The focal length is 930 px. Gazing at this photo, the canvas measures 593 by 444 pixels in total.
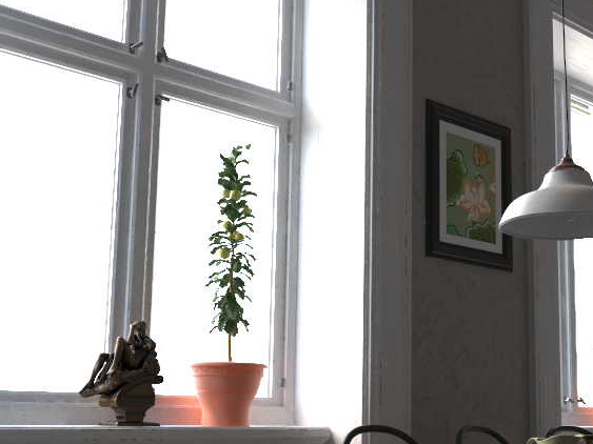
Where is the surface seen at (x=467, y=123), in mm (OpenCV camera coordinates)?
(686, -396, 3728)

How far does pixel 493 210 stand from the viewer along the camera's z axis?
3770mm

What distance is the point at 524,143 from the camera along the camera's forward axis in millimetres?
3984

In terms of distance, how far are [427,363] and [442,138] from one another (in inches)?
34.8

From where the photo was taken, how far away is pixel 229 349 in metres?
3.16

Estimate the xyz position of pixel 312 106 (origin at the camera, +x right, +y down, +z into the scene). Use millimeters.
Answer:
(63, -442, 3621)

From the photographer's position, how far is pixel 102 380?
113 inches

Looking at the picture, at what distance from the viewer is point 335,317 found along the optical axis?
131 inches

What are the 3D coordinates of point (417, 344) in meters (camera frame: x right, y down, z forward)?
(0.44, 0.45, 3.38)

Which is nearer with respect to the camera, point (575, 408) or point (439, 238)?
point (439, 238)

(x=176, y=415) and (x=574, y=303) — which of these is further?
(x=574, y=303)

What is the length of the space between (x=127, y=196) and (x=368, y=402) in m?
1.07

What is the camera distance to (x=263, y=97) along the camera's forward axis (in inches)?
140

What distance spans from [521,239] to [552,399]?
69cm

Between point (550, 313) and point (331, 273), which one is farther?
point (550, 313)

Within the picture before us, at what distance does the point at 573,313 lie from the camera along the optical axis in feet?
15.4

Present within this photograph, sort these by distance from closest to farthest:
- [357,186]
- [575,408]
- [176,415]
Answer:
[176,415], [357,186], [575,408]

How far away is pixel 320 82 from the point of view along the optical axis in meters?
3.60

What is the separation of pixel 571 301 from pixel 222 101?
2.24 meters

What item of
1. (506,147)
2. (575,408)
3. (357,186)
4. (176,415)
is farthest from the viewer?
(575,408)

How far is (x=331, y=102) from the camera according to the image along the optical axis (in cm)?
354

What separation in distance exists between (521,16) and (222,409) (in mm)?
2229

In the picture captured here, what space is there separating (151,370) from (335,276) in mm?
795
